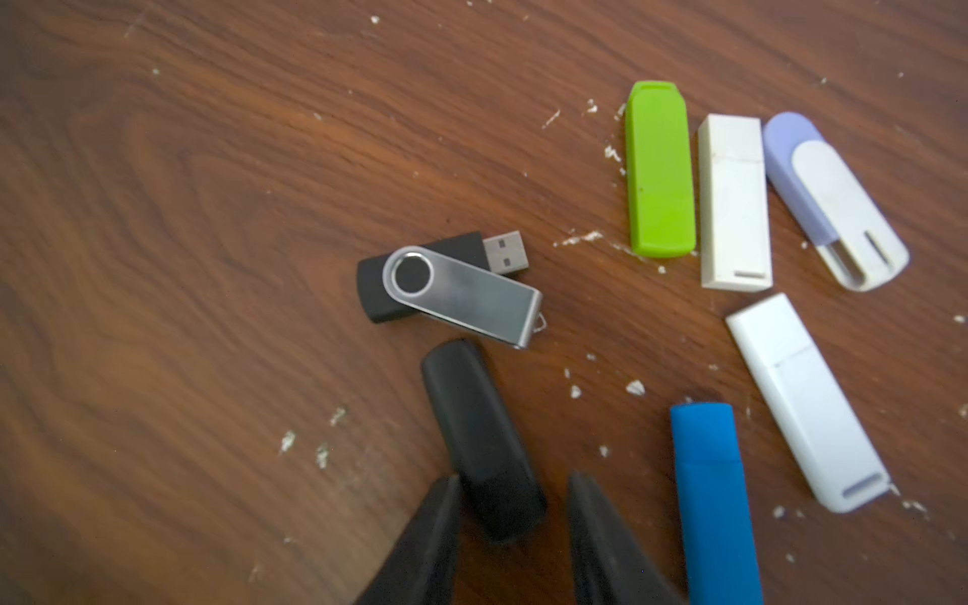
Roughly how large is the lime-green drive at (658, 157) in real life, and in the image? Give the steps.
True size ≈ 6.1 cm
Edge pixels: (655, 81), (663, 257)
Apparent size = √((663 − 655)² + (257 − 81)²) = 176 px
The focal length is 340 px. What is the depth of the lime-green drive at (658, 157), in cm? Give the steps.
Depth = focal length × true size ÷ apparent size = 340 × 6.1 ÷ 176 = 11.8 cm
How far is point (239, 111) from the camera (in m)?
0.127
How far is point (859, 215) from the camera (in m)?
0.110
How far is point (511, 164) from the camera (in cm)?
12.2
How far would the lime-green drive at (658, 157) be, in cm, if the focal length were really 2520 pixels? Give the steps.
Depth = focal length × true size ÷ apparent size = 2520 × 6.1 ÷ 176 = 87.3 cm
